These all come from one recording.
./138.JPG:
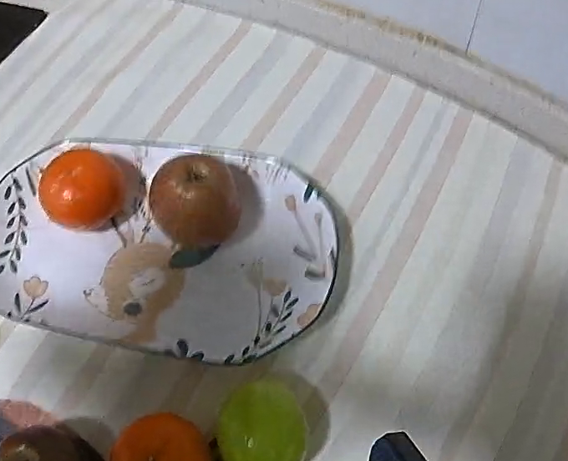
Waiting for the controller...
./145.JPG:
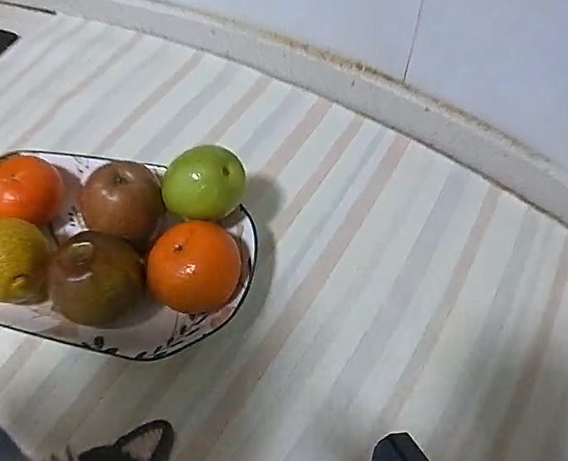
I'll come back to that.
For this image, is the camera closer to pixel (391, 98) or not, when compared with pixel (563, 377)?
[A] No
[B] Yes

[A]

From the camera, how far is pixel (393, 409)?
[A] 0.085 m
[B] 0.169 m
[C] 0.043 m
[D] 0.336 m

[D]

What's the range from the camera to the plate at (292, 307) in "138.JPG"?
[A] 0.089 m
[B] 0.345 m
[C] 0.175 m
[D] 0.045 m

[B]

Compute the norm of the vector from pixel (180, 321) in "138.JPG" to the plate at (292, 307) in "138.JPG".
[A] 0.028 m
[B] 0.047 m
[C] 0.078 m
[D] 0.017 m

[C]

